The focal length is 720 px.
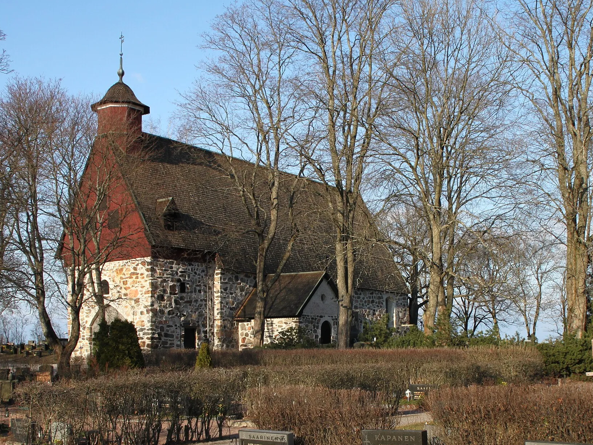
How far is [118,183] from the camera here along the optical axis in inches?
1079

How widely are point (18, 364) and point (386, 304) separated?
17037mm

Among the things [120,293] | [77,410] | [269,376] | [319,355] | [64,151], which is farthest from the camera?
[120,293]

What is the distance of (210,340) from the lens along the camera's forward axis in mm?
28979

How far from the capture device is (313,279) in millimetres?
29579

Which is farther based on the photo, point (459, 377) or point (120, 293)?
point (120, 293)

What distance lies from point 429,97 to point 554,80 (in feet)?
12.7

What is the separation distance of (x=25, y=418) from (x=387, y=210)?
13266mm

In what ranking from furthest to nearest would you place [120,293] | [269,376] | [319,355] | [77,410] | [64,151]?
[120,293], [64,151], [319,355], [269,376], [77,410]

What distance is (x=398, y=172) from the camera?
22.8 meters

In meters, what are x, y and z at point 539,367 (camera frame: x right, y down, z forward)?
(6.48, 3.87, 19.10)

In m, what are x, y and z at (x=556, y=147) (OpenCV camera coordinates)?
(7.79, -2.26, 21.38)

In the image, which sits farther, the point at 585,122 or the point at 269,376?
the point at 585,122

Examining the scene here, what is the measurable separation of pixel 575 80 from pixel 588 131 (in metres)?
1.62

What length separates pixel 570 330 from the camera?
70.7ft

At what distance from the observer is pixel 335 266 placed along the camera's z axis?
33.9 metres

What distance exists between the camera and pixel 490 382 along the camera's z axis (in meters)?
16.1

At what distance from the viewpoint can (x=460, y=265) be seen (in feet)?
83.4

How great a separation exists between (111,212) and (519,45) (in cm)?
1534

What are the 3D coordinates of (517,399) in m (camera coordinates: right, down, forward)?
(2.84, 2.27, 9.22)

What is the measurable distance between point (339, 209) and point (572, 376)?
884cm

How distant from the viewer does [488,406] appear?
916 centimetres
